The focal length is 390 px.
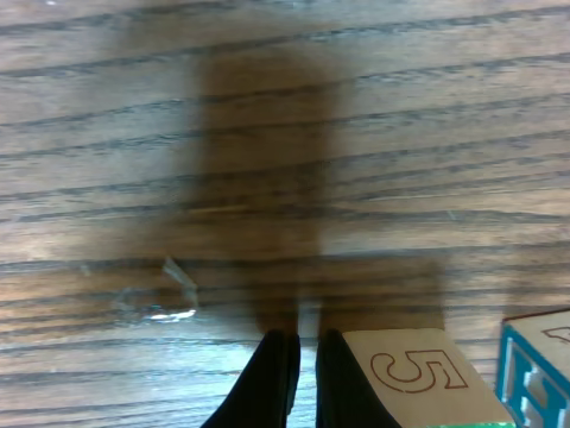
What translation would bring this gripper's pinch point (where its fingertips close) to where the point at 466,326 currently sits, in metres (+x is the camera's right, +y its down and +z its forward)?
(0.047, -0.004, 0.007)

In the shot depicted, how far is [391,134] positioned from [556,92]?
38 millimetres

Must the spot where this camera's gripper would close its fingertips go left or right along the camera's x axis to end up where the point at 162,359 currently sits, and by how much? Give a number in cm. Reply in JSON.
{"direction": "left", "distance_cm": 3.3}

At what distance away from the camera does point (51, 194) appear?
8.3 cm

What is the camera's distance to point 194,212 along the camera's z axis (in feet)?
0.283

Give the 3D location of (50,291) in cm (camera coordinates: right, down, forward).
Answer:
(-5.4, 1.8, 9.0)

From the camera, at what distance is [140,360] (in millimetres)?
98

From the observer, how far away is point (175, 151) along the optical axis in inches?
3.21

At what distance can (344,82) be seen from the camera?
80mm

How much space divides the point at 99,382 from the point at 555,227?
12.2 cm

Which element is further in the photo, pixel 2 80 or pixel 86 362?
pixel 86 362

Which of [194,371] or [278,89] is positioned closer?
[278,89]

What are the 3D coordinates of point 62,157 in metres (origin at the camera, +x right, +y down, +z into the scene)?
(-0.046, -0.012, 0.080)

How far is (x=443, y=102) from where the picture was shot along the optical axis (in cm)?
8.2

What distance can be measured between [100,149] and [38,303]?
0.133ft

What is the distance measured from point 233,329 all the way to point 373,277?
3.7 centimetres

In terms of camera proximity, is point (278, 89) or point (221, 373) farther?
point (221, 373)

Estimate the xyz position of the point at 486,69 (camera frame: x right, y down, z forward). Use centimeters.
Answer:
(4.3, -3.1, 8.1)

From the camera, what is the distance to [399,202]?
3.51 inches

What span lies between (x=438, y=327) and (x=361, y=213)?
4.0 centimetres

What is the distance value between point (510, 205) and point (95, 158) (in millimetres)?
95

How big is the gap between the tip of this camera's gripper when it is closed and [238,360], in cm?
1.5

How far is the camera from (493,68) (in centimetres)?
8.1

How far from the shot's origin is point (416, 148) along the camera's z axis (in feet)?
0.280
